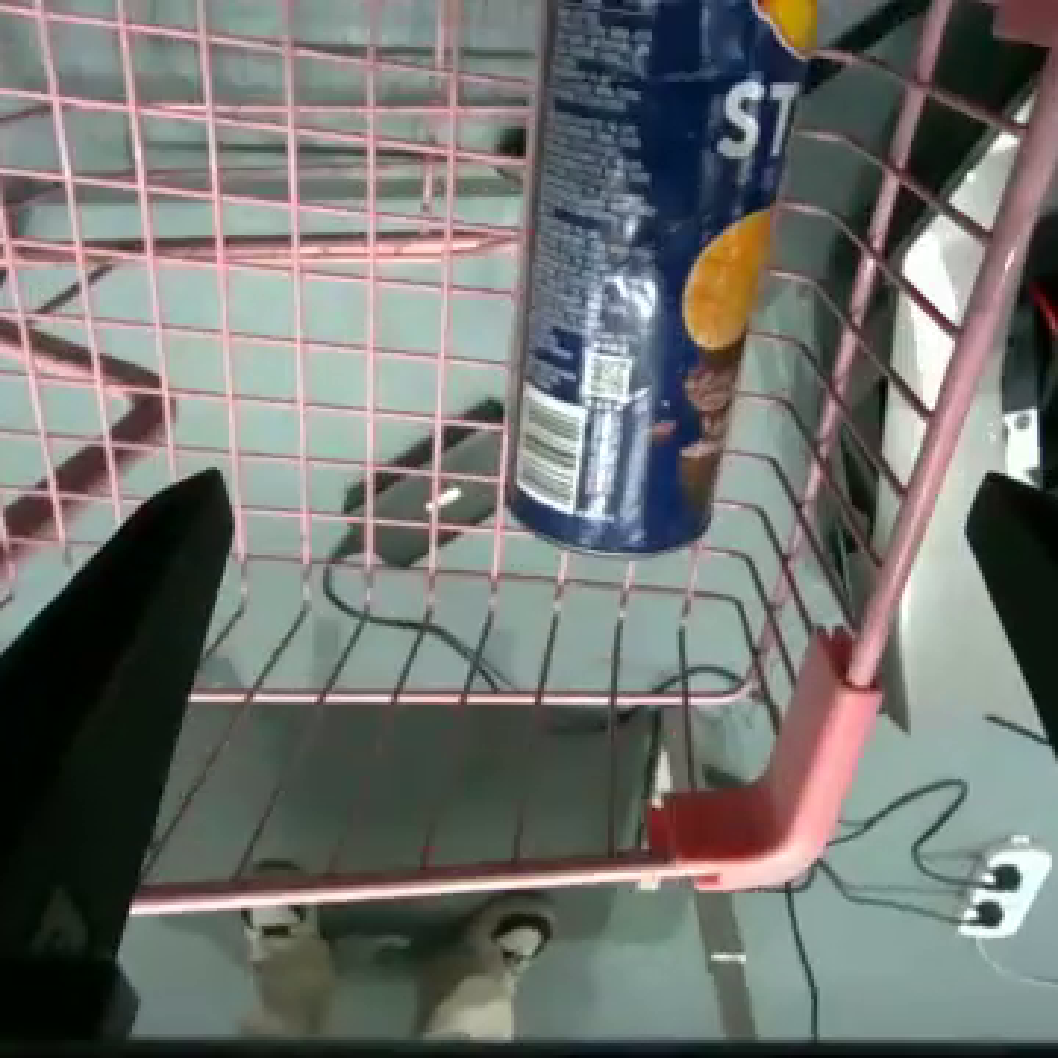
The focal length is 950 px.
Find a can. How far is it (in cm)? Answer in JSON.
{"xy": [668, 72], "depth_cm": 21.9}
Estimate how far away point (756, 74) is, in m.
0.221
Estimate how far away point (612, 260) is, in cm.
24.5
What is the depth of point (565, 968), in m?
1.479
